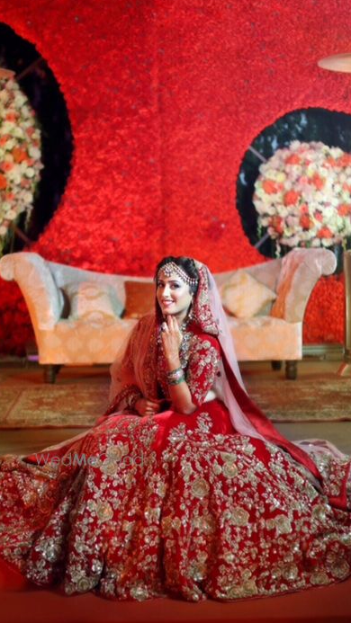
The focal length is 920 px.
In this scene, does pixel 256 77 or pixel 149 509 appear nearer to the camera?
pixel 149 509

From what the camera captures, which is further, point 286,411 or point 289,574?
point 286,411

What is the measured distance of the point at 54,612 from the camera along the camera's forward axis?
2.61 metres

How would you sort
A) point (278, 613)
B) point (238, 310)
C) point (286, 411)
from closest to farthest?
point (278, 613), point (286, 411), point (238, 310)

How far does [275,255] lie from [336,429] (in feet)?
10.3

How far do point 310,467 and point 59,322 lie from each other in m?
3.61

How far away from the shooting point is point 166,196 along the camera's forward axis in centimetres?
772

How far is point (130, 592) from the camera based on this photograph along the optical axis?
2688mm

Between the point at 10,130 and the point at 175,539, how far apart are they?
5428 mm

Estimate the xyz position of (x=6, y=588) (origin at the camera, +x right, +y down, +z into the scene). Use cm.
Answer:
(-51, 84, 279)

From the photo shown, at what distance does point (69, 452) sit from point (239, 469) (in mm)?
635

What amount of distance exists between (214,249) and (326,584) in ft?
17.2

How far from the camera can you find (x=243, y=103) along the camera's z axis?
770cm

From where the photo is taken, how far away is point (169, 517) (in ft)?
9.18

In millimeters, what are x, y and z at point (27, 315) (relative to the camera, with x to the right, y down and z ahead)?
(-1244, 38, 7737)

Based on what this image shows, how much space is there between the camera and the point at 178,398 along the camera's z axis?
320 cm

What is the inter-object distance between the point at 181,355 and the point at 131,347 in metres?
0.32

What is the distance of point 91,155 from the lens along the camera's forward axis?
7.63 m

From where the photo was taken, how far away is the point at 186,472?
2878 millimetres

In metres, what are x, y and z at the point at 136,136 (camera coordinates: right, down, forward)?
(-0.32, -1.46, 7.65)

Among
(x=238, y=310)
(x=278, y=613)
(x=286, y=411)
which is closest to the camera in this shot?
(x=278, y=613)

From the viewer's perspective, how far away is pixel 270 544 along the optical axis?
2.81m

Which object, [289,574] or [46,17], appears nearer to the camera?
[289,574]
